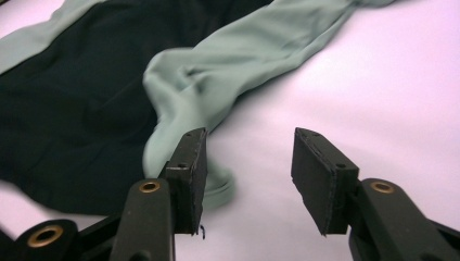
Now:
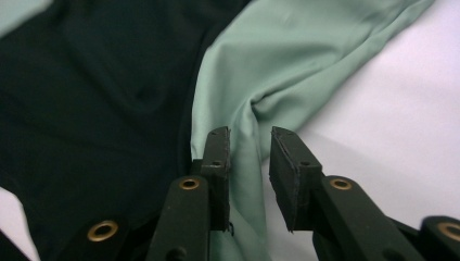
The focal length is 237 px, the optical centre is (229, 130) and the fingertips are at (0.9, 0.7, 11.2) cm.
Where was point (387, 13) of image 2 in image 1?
[299, 42]
